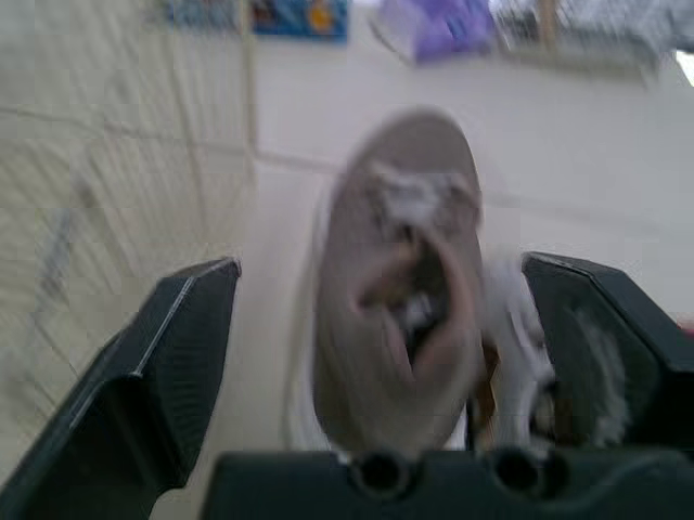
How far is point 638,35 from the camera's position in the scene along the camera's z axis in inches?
18.20

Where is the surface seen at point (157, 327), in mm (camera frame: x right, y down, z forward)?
(-30, 10, 66)

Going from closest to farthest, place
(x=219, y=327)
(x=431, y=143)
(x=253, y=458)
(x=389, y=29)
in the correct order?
1. (x=253, y=458)
2. (x=219, y=327)
3. (x=431, y=143)
4. (x=389, y=29)

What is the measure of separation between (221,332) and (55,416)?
3.8 cm

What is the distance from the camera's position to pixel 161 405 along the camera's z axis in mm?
63

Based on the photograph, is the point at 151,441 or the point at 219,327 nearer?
the point at 151,441

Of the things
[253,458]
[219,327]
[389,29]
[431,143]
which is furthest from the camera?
[389,29]

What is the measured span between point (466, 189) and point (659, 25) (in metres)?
0.44

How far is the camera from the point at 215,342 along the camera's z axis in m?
0.09

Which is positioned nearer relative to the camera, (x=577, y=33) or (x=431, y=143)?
(x=431, y=143)

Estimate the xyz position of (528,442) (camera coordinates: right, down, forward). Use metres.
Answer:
(0.072, 0.073, 0.169)

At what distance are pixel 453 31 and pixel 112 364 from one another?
0.52 meters

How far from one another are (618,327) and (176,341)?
7.1cm

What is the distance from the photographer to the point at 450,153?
0.21 m

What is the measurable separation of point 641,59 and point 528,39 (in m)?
0.13

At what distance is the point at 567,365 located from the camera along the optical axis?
0.260 ft

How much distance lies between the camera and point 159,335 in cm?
6.5

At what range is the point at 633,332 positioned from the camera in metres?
0.06

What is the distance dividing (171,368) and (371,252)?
0.10 meters

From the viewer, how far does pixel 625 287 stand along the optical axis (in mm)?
72

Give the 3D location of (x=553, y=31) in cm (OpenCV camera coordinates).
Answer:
(23.1, -25.8, 47.1)

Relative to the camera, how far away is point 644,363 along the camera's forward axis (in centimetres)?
6.0
